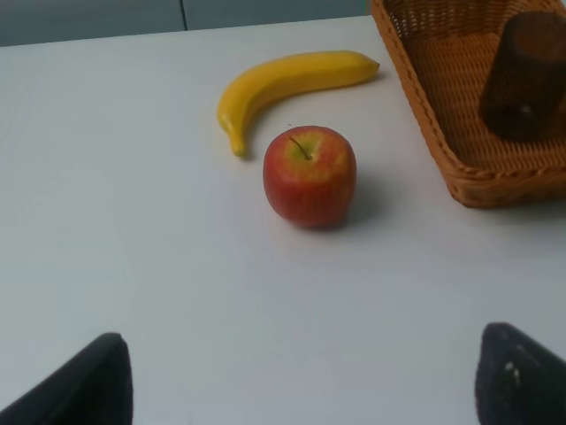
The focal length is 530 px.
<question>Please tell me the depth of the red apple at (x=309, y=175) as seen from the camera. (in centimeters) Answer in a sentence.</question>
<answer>It's 41.6cm away.</answer>
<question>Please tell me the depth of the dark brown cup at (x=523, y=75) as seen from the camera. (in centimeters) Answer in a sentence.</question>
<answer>It's 44.6cm away.</answer>
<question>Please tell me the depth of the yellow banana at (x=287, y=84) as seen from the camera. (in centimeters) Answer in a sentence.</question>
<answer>It's 54.8cm away.</answer>
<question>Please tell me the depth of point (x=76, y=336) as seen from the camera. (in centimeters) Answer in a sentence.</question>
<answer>It's 40.2cm away.</answer>
